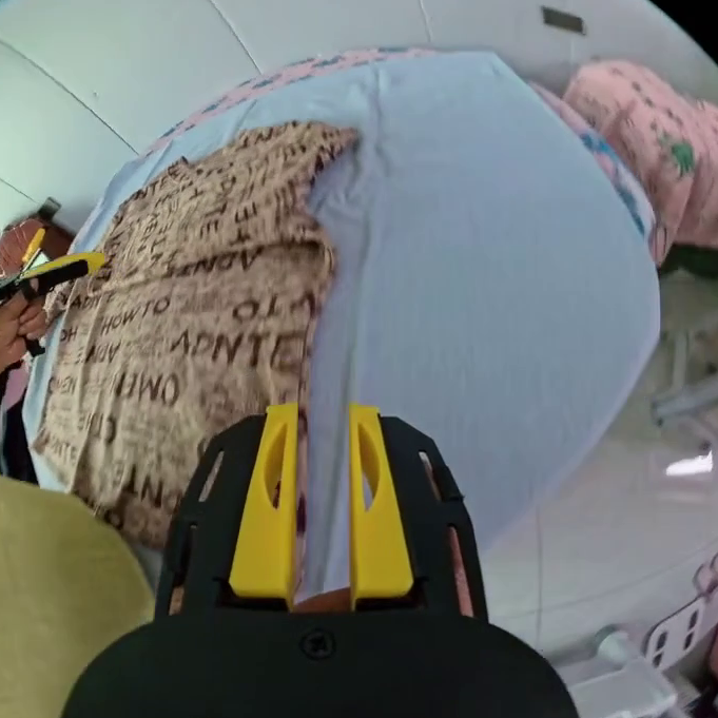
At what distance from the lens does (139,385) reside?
0.970ft

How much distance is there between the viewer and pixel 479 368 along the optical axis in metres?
0.219

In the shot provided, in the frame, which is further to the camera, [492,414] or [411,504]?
[492,414]

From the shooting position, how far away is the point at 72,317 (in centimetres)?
41.4

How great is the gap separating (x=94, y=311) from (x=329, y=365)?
1.651ft

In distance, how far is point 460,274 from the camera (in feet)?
0.825

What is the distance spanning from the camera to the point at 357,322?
0.839 feet

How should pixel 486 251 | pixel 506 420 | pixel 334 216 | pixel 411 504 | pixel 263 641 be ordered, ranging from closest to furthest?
pixel 263 641
pixel 411 504
pixel 506 420
pixel 486 251
pixel 334 216

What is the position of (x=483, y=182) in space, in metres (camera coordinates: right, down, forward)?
(0.139, -0.198, 0.286)

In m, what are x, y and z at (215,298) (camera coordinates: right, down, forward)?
(-0.160, -0.073, 0.306)

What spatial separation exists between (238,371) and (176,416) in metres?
0.090

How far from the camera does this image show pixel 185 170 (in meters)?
0.478

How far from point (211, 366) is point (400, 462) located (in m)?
0.249

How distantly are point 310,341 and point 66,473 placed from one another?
0.470 m

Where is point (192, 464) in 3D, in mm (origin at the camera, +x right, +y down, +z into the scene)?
(-162, 98, 239)

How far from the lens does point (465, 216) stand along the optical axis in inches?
10.78

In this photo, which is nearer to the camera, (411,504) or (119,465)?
(411,504)

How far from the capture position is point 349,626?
3.8 centimetres

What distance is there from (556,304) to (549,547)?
0.194 metres

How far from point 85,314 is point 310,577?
2.007 ft

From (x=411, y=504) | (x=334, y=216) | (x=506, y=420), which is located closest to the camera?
(x=411, y=504)

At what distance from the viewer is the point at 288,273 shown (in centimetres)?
28.3

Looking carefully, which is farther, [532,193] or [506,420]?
[532,193]
